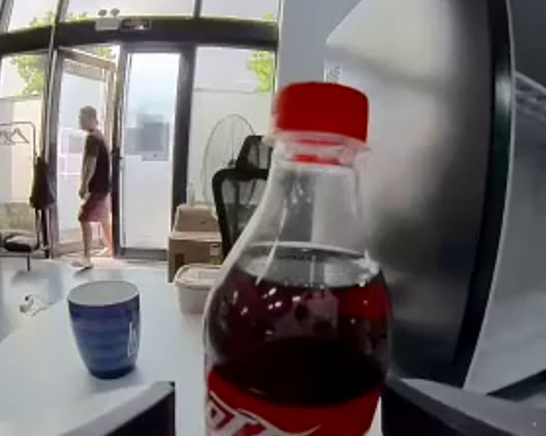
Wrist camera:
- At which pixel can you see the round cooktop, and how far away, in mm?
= Round cooktop not visible.
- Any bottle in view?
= Yes.
